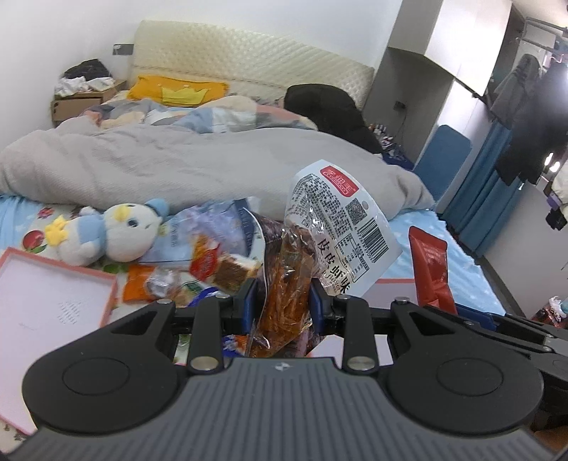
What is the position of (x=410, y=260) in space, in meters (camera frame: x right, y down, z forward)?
(0.390, 0.117, 0.752)

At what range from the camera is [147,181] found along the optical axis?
1.961 ft

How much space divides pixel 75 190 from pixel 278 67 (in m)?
1.628

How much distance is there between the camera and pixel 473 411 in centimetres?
3.5

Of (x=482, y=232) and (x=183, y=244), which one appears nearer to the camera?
(x=183, y=244)

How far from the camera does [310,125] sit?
102.3cm

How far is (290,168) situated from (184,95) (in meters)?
0.992

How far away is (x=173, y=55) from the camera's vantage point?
4.757 ft

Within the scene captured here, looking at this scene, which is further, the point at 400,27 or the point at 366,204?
the point at 400,27

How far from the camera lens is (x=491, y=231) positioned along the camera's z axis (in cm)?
185.4

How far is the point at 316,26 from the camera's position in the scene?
156.1 cm

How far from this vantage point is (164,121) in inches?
38.84

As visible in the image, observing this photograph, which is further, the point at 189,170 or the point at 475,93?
the point at 475,93

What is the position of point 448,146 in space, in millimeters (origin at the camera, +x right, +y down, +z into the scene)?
(1185, -545, 1589)

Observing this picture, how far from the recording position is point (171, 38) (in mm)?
1377

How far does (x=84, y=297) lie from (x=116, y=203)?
9.72 inches

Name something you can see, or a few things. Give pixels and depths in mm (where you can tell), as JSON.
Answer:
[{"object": "clear shrimp-flavour snack bag", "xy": [333, 227]}, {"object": "plush duck", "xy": [113, 231], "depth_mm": 431}]

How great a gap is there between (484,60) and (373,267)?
2.263 m
